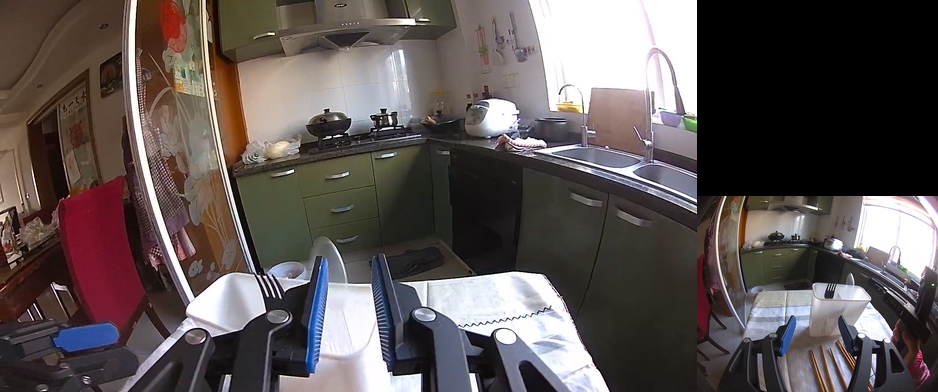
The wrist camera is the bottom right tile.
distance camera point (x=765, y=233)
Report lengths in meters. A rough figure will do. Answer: approx. 1.39 meters
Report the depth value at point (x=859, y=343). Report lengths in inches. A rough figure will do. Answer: approx. 3 inches
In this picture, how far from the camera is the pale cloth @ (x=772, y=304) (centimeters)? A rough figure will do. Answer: approx. 36 centimeters
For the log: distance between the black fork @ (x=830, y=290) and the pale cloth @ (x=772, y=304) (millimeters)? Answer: approx. 256 millimeters
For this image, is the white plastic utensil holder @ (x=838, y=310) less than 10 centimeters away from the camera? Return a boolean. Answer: false
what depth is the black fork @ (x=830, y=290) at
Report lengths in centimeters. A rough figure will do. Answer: approx. 24 centimeters
